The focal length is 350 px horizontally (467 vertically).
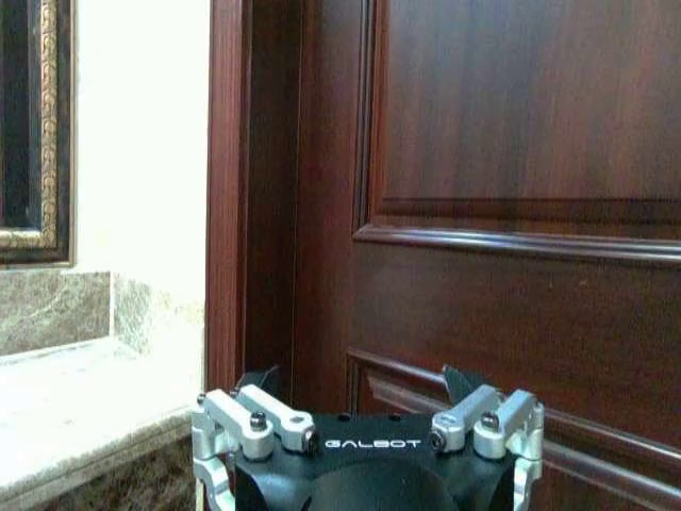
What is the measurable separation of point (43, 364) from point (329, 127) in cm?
59.6

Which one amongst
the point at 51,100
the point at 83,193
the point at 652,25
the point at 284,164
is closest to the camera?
the point at 652,25

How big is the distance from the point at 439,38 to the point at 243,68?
0.874ft

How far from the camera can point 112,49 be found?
0.76m

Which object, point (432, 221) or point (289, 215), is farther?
point (289, 215)

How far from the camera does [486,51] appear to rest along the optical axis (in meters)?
0.40

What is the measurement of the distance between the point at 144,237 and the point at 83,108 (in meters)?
0.24

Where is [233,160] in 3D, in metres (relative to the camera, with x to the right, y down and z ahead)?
(-0.157, -0.107, 0.492)

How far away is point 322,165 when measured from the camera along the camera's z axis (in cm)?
54.2

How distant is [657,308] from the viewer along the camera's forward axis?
0.31m

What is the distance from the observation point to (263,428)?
0.13 meters

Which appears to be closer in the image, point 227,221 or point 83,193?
point 227,221

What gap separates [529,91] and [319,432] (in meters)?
0.37

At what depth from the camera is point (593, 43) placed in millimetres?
338

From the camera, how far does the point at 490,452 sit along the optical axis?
0.13 m

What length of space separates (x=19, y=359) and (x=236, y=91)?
0.55 meters

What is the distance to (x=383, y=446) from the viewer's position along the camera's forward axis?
5.18 inches

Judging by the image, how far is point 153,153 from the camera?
0.67 meters

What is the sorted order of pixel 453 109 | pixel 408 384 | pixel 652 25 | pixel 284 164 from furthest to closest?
pixel 284 164 → pixel 408 384 → pixel 453 109 → pixel 652 25

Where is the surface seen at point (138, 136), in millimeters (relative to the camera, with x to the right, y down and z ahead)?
(-422, -191, 707)

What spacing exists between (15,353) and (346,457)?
78.7 centimetres

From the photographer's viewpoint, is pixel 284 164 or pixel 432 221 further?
pixel 284 164

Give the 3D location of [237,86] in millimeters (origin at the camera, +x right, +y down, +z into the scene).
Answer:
(-149, -183, 484)
